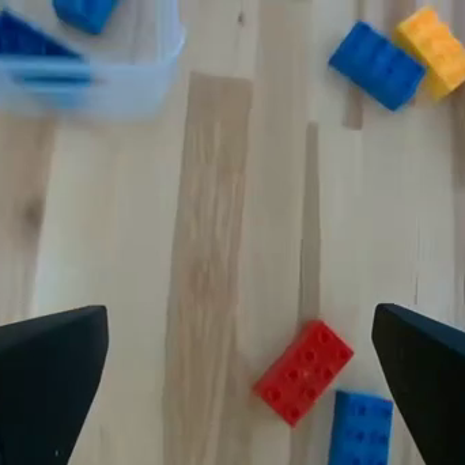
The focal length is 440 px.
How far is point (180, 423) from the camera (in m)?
0.289
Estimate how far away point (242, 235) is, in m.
0.313
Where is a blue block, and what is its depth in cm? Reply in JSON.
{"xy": [359, 438], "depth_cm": 28.7}
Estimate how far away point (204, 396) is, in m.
0.294
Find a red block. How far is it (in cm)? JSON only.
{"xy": [303, 373], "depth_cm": 28.7}
